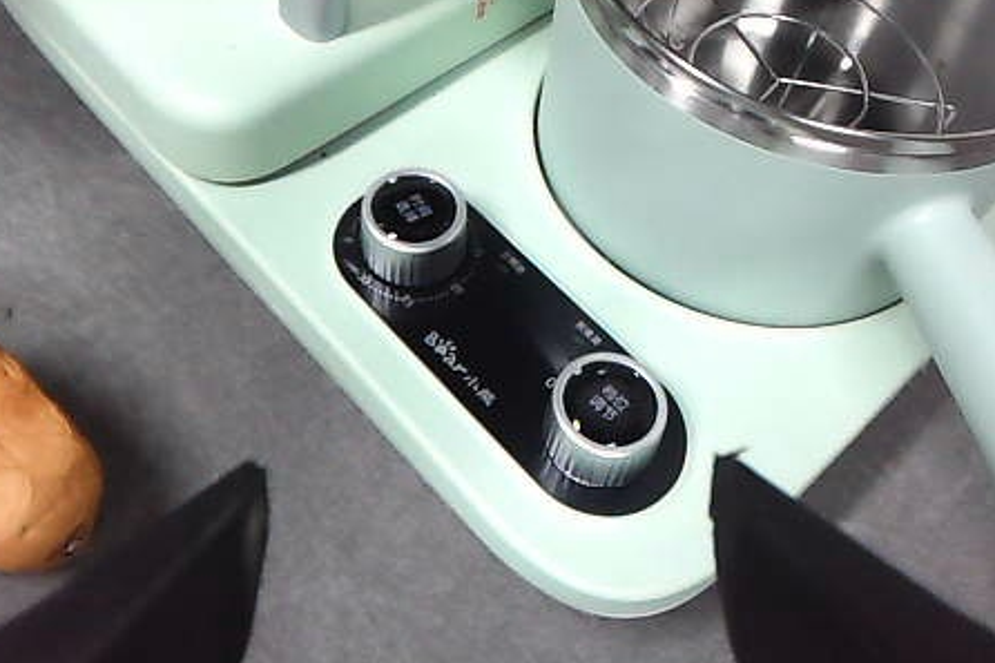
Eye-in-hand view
1. Does the pot located at (788, 119) lie to the left of the claw here? (Y/N)
N
2. moving the gripper 32 cm forward: do the fingertips end up short of the pot located at (788, 119)? (Y/N)
N
